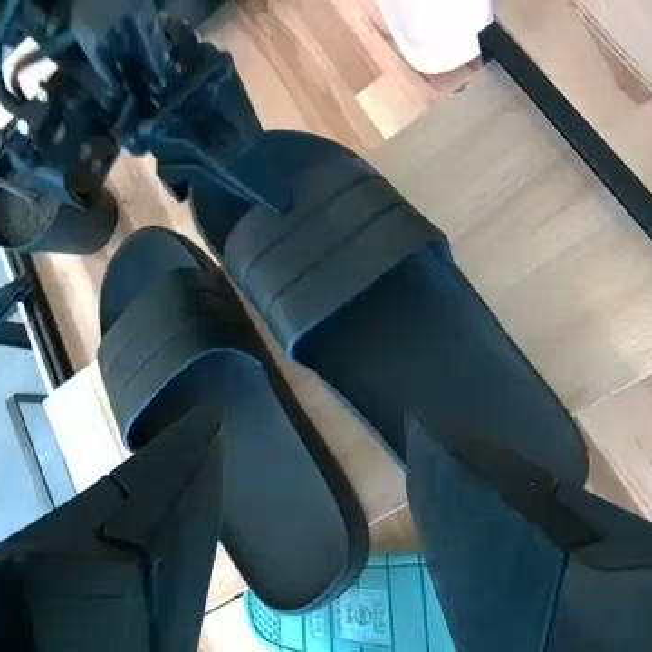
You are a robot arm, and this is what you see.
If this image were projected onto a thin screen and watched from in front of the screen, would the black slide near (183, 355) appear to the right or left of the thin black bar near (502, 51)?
Left
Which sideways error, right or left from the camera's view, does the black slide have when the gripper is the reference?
Left
